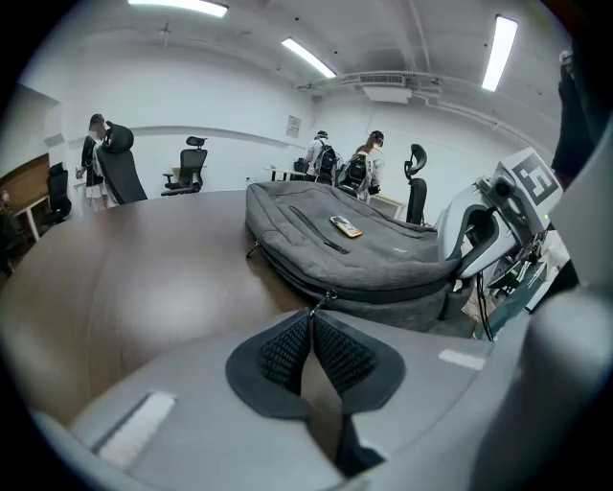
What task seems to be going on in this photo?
A gripper seems to be working with the zipper of a grey backpack on a table.
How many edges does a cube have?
A cube has 12 edges.
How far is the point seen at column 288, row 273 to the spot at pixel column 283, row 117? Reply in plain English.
The distance is about 4.12 m.
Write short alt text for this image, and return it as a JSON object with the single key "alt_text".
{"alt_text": "Fisheye view past gripper fingers of a grey backpack on a brown table, with people and office chairs behind"}
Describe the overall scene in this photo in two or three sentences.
A wide fisheye view shows a room with white walls and bright ceiling lights, where a grey backpack with a small yellow item on top lies on a brown tabletop. A gripper's dark, textured fingers are in the foreground, and another white robotic device is at the right. Several people and black office chairs can be seen in the background.
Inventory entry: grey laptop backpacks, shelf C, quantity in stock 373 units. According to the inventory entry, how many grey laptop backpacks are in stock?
There are 373 units in stock.
